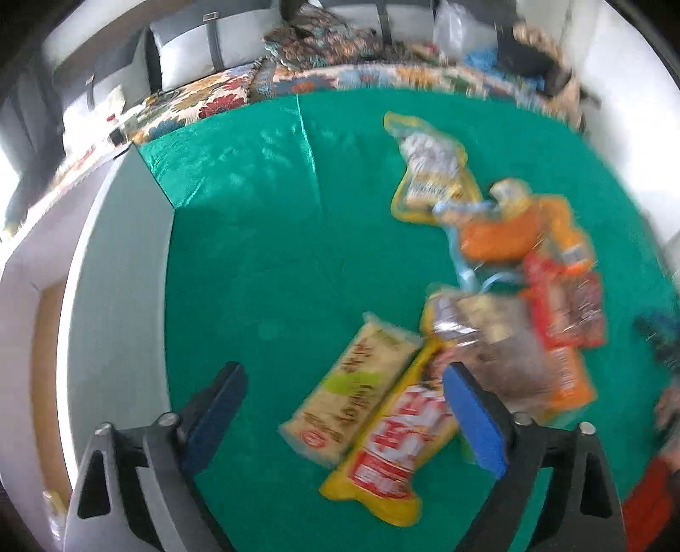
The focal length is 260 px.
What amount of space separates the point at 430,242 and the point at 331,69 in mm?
737

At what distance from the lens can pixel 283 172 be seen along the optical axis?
25.3 centimetres

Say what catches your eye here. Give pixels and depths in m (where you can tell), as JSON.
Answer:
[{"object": "pale rice-cracker pack", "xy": [350, 392], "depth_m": 0.149}, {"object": "red sleeve", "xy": [650, 505]}, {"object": "yellow-and-red snack pack", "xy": [392, 441], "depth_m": 0.131}]

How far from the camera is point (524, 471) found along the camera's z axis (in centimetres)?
4.3

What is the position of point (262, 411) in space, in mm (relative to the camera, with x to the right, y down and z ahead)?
(-54, 81, 158)

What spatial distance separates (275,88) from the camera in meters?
0.53

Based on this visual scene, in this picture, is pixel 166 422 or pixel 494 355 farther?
pixel 494 355

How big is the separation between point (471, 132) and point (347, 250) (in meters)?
0.29

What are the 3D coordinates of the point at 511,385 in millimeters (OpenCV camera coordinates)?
(98, 55, 122)

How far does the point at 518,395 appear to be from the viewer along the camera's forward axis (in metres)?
0.12

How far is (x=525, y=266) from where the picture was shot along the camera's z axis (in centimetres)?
17.8

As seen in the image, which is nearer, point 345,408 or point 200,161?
point 345,408

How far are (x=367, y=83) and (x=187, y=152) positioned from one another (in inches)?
21.87

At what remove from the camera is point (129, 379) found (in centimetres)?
12.2

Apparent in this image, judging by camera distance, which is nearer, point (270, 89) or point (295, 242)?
point (295, 242)

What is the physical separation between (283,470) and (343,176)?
262 mm

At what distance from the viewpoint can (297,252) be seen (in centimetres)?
20.9

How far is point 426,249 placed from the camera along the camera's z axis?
209mm
